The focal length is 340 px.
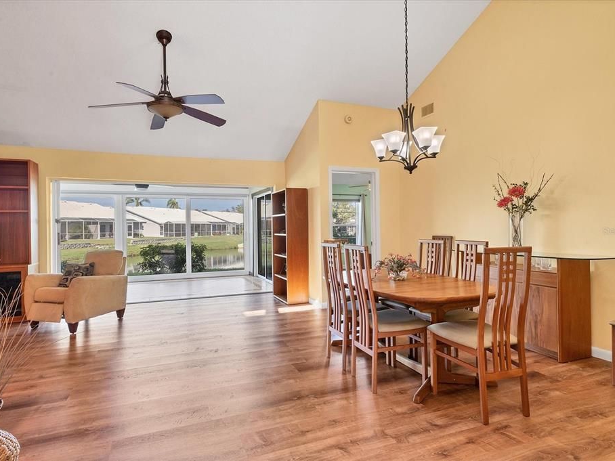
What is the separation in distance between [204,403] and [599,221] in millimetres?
3892

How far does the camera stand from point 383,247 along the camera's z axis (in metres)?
5.75

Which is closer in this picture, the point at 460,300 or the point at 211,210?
the point at 460,300

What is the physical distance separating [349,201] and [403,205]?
7.13 feet

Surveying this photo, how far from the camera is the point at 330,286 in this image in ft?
11.1

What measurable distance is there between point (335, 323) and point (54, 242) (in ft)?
16.0

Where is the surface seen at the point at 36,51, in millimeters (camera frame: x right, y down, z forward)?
(-3148, -2079, 3821)

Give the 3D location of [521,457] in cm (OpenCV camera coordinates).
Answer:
(117, 125, 190)

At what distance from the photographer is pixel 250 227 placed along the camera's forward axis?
368 inches

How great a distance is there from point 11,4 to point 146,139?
226cm

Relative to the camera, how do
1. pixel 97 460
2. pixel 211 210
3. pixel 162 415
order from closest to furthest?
pixel 97 460, pixel 162 415, pixel 211 210

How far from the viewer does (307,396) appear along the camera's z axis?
8.40 feet

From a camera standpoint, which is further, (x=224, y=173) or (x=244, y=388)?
(x=224, y=173)

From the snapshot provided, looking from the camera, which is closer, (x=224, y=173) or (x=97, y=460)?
(x=97, y=460)

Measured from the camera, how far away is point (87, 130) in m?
5.01

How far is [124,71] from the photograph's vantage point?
4.22 metres

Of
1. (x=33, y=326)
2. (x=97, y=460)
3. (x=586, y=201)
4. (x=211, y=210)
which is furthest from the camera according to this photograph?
(x=211, y=210)

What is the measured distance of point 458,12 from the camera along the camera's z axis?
174 inches

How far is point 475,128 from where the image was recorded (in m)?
4.64

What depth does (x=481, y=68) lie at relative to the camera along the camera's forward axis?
4.53 metres

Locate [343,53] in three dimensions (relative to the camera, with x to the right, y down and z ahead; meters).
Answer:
(0.48, -2.38, 4.58)

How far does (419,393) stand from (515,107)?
3508 millimetres

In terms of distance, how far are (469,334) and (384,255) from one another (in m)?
3.37
